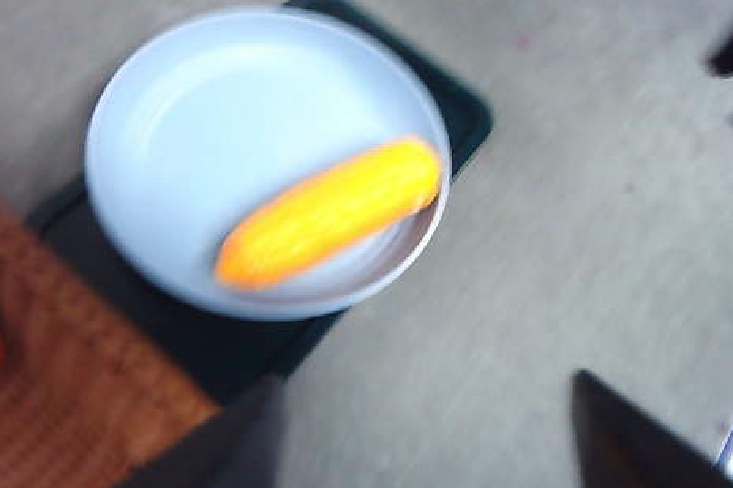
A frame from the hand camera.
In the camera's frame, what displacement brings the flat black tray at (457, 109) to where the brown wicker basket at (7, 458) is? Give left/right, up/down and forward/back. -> 217mm left, 188mm down, 153mm back
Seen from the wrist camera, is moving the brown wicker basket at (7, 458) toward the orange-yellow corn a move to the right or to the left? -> right
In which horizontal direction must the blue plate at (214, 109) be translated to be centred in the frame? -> right
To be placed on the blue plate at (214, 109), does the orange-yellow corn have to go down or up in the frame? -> up
